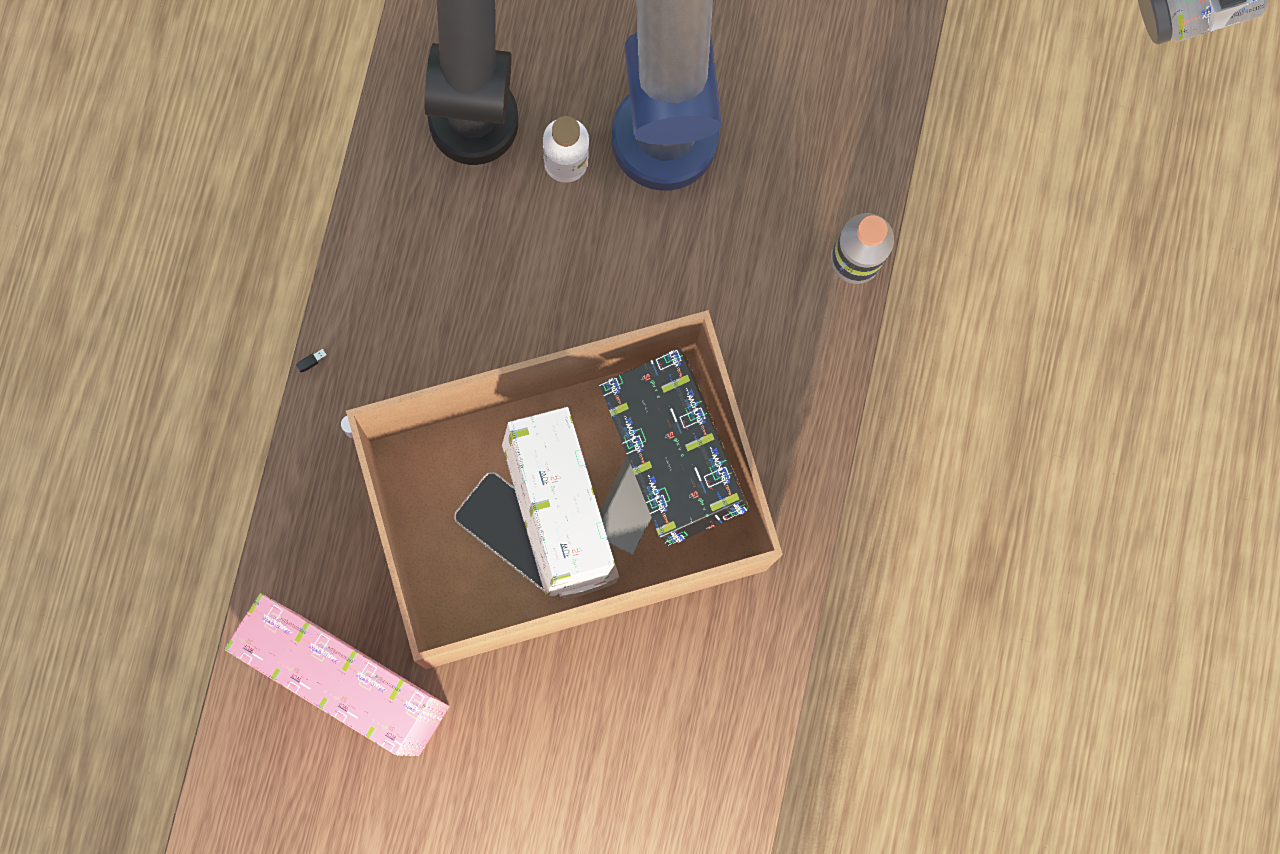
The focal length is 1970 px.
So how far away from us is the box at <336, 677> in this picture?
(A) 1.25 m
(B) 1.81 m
B
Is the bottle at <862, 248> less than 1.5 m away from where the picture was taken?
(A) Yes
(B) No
B
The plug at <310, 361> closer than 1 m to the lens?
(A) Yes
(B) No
B
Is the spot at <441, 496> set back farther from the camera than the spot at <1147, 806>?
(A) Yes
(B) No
B
